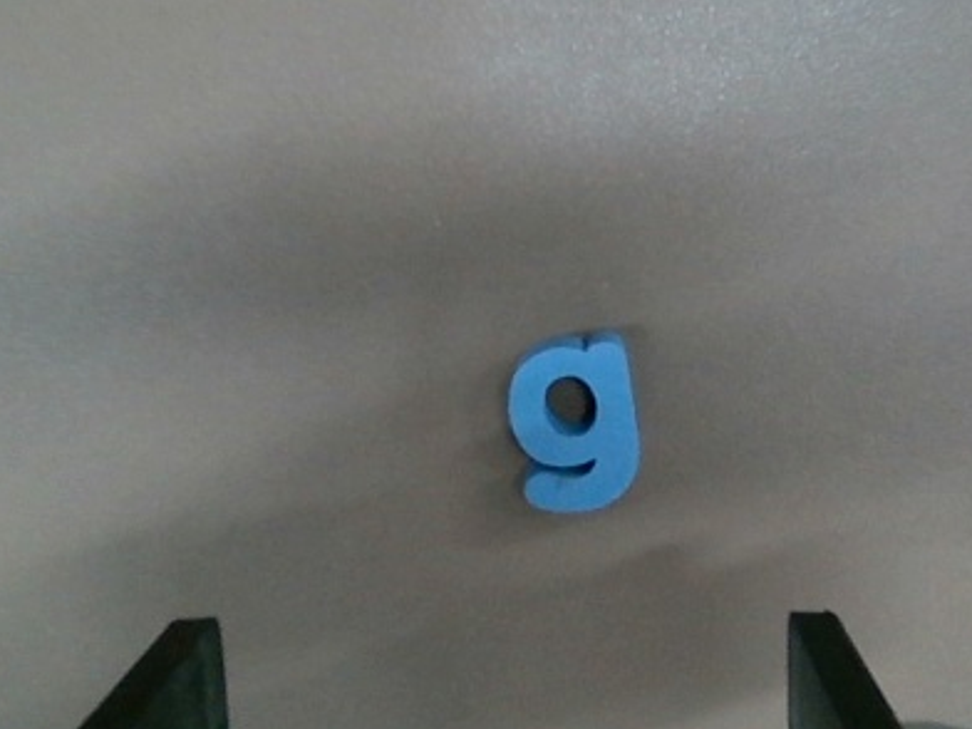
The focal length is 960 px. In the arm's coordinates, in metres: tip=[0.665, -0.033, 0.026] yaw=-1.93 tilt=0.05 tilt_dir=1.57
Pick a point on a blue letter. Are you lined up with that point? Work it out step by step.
Blue letter: at (583, 472)
Where the gripper would land: (521, 559)
Error right in the picture ≈ 0.013 m
Error up in the picture ≈ 0.020 m
Picture right, in the arm's axes = (cos(yaw), sin(yaw)) = (cos(-1.93), sin(-1.93)) = (-0.352, -0.936)
Picture up, in the arm's axes = (-sin(yaw), cos(yaw)) = (0.936, -0.352)
Move = error right × picture right + error up × picture up = 0.013 × (-0.352, -0.936) + 0.020 × (0.936, -0.352) = (0.014, -0.019) m
Target = tip + move = (0.665, -0.033) + (0.014, -0.019) = (0.679, -0.052) m
Length of the move = √(0.014² + (-0.019)²) = 0.024 m
Lined up (within 0.02 m)? 0.024 ≥ 0.02, so no
